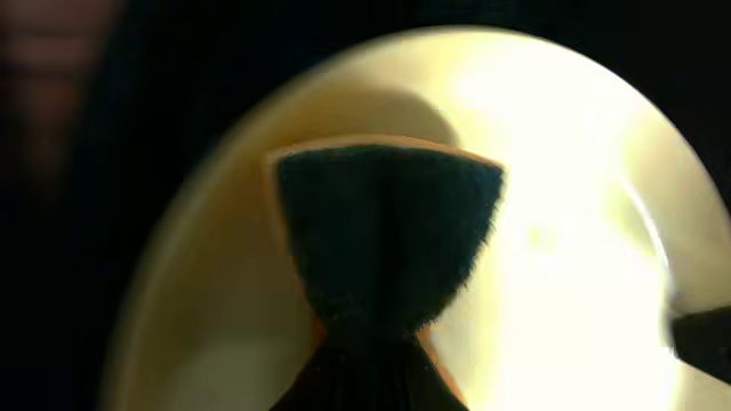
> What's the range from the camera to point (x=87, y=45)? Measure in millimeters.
87 mm.
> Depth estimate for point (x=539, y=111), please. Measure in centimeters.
12.6 cm.
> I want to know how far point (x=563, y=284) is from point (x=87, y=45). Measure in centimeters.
15.6 cm.
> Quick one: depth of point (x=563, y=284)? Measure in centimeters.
12.9 cm.
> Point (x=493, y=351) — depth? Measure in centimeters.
12.0 cm.
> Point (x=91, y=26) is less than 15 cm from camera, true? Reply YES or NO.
YES.
